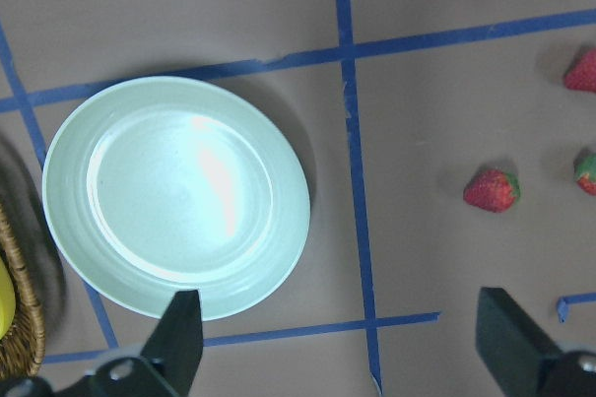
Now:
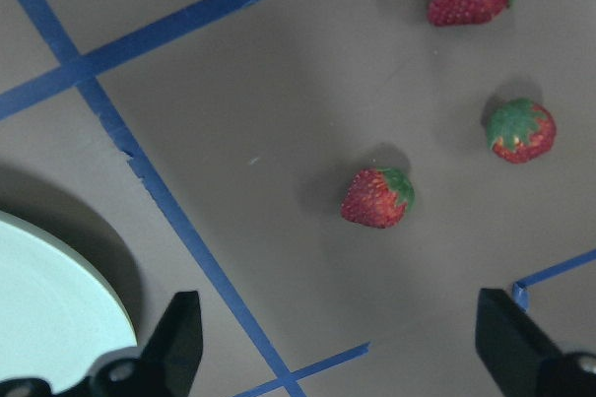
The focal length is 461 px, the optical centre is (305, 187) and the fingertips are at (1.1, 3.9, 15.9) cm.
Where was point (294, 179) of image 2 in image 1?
[440, 163]
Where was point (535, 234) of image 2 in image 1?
[587, 260]
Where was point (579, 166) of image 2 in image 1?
out of view
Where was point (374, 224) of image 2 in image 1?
[490, 206]
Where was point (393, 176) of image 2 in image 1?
[511, 177]
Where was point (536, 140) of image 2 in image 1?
out of view
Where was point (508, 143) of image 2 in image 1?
[592, 177]
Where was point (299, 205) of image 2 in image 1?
[437, 183]
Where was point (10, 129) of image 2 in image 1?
[291, 75]
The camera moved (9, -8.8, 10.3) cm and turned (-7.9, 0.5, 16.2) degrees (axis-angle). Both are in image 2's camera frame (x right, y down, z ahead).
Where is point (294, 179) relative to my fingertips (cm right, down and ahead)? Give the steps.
Match in image 1: (440, 163)
Lens distortion: small
Without the rotation = (440, 163) rotated by (7.9, -0.5, -16.2) degrees = (417, 62)
Parallax in x = 417 − 294 = 123 px
Pixels from centre = 417 − 305 = 112 px
Depth = (focal length × move right − pixels from centre × move ahead) / parallax = (461 × 9 − 112 × 10.3) / 123 = (4149 − 1153.6) / 123 = 2995.4 / 123 = 24.4 cm
Right of the camera = (x − centre x) × depth / focal length = (294 − 305) × 24.4 / 461 = -0.6 cm
Down from the camera = (y − centre y) × depth / focal length = (179 − 187) × 24.4 / 461 = -0.4 cm
Offset = (right, down, depth) − fingertips = (-0.6, -0.4, 24.4) − (1.1, 3.9, 15.9) = (-1.7, -4.3, 8.5) cm
If I closed now, would that point be between the fingertips? no
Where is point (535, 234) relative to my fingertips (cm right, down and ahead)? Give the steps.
Match in image 1: (587, 260)
Lens distortion: small
Without the rotation = (587, 260) rotated by (7.9, -0.5, -16.2) degrees = (582, 116)
Parallax in y = 116 − 234 = -118 px
Pixels from centre = 116 − 187 = -71 px
Depth = (focal length × move down − pixels from centre × move ahead) / parallax = (461 × (-8.8) − (-71) × 10.3) / (-118) = (-4056.8 − (-731.3)) / (-118) = -3325.5 / (-118) = 28.2 cm
Right of the camera = (x − centre x) × depth / focal length = (535 − 305) × 28.2 / 461 = 14.1 cm
Down from the camera = (y − centre y) × depth / focal length = (234 − 187) × 28.2 / 461 = 2.9 cm
Offset = (right, down, depth) − fingertips = (14.1, 2.9, 28.2) − (1.1, 3.9, 15.9) = (13.0, -1.0, 12.3) cm
If I closed now, would that point be between the fingertips? no
